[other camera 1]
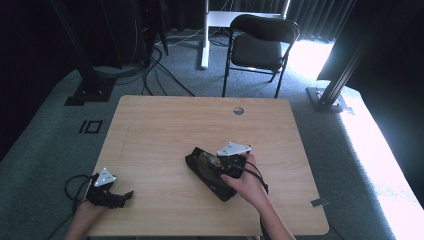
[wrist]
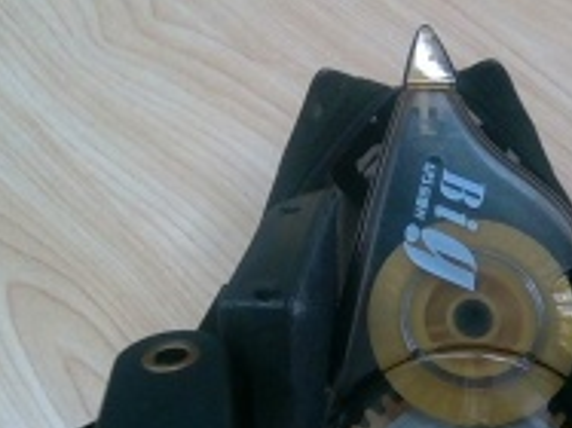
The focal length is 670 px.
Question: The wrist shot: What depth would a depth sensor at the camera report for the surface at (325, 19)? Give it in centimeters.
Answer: I'd estimate 31.1 cm.

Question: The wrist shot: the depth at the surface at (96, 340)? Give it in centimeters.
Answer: Maybe 23.9 cm.

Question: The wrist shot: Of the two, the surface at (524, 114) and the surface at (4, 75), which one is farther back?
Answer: The surface at (4, 75) is the more distant one.

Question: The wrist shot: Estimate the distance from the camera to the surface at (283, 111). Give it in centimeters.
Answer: Maybe 28.3 cm.

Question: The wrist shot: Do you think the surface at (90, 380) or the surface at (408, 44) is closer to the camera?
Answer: The surface at (90, 380) sits closer.

